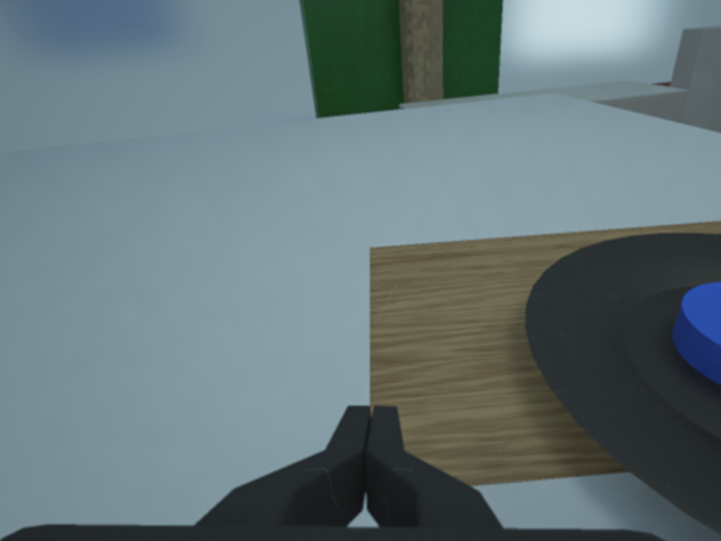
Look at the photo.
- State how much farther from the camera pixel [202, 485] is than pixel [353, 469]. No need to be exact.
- Around 90mm, I think.
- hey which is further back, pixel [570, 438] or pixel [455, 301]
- Pixel [455, 301] is further.
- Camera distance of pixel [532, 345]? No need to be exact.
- Pixel [532, 345] sits about 206mm away.
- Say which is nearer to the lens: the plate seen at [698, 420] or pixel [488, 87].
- I'd say the plate seen at [698, 420].
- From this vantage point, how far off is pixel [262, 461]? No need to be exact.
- That's 187mm.
